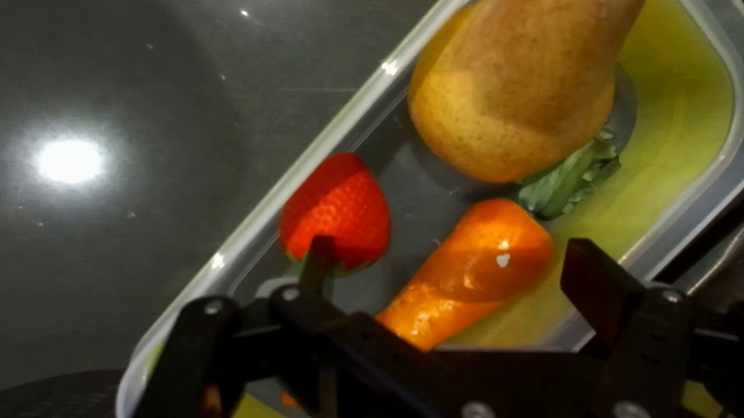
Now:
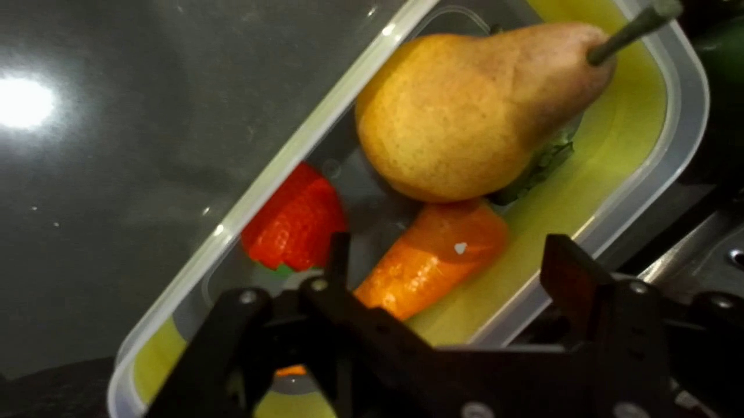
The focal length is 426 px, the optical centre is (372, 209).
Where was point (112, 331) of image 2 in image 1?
[94, 342]
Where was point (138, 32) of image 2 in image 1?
[126, 27]
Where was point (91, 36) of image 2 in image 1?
[81, 32]
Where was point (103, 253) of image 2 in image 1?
[86, 255]
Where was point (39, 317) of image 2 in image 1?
[21, 324]
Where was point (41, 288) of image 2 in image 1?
[24, 293]
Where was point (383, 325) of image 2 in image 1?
on the gripper
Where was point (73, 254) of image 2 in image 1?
[57, 256]
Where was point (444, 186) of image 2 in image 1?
moved
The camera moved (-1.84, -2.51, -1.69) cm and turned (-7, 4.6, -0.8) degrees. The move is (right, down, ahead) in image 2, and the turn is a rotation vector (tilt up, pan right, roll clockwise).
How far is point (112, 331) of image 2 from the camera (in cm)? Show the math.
In image 1: (94, 342)
Lens distortion: small
Without the rotation = (94, 342) rotated by (7, -4.6, 0.8) degrees = (50, 288)
Shift in x = 50 - 112 = -62 px
Pixels from centre = 50 - 372 = -322 px
Depth = (focal length * move right - pixels from centre * move ahead) / shift = (426 * (-1.84) - (-322) * (-1.69)) / (-62) = (-783.84 - 544.18) / (-62) = -1328.02 / (-62) = 21.4 cm
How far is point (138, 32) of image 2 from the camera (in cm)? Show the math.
In image 1: (126, 27)
Lens distortion: small
Without the rotation = (126, 27) rotated by (7, -4.6, 0.8) degrees = (63, -55)
Shift in y = -55 - 32 = -87 px
Pixels from centre = -55 - 209 = -264 px
Depth = (focal length * move down - pixels from centre * move ahead) / shift = (426 * (-2.51) - (-264) * (-1.69)) / (-87) = (-1069.26 - 446.16) / (-87) = -1515.42 / (-87) = 17.4 cm
